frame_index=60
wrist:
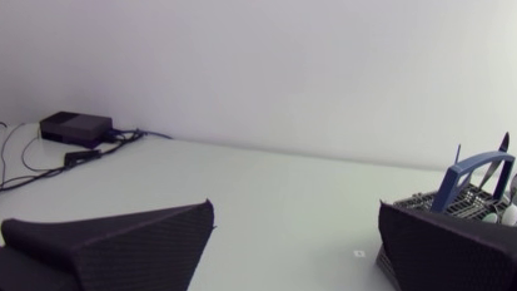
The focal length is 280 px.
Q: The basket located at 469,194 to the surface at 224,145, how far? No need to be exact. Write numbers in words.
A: sixty-three centimetres
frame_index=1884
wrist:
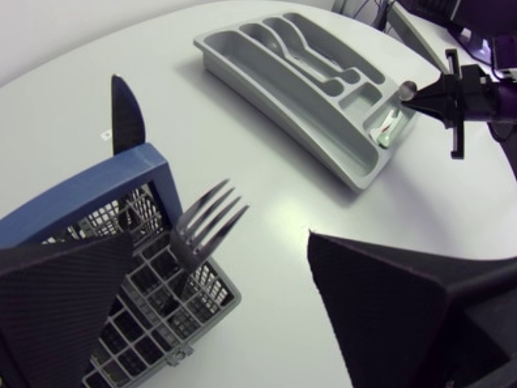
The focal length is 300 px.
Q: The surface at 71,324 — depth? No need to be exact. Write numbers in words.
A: six centimetres
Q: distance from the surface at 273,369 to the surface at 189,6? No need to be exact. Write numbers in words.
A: seventy-six centimetres
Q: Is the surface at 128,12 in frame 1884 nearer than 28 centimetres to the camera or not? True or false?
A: false
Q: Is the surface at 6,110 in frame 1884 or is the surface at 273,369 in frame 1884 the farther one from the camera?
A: the surface at 6,110 in frame 1884
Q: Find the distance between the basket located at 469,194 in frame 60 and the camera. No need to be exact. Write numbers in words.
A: thirty-seven centimetres
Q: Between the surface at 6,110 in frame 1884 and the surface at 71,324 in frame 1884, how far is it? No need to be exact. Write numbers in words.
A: fifty-one centimetres
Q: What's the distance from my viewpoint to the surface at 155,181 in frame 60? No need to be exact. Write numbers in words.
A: sixty centimetres
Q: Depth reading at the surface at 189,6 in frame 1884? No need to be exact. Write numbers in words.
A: sixty-two centimetres
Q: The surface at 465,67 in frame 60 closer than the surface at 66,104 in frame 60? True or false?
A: true
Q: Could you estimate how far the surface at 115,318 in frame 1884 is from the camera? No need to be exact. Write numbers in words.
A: seventeen centimetres
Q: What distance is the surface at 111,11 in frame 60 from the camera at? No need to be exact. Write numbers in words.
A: seventy-one centimetres
